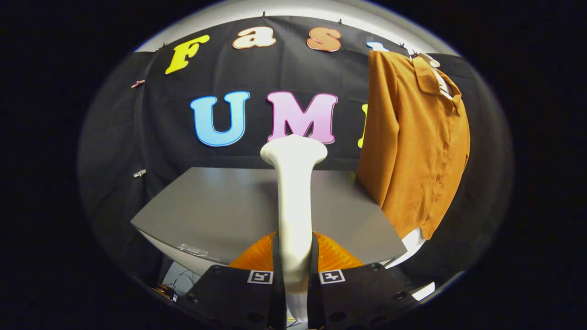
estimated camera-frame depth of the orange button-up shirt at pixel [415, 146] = 24.4 cm.
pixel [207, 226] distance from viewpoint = 21.0 cm.
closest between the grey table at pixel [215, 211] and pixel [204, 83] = The grey table at pixel [215, 211].
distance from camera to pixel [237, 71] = 55.3 cm.
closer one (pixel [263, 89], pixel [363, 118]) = Pixel [263, 89].
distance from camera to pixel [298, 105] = 69.7 cm.
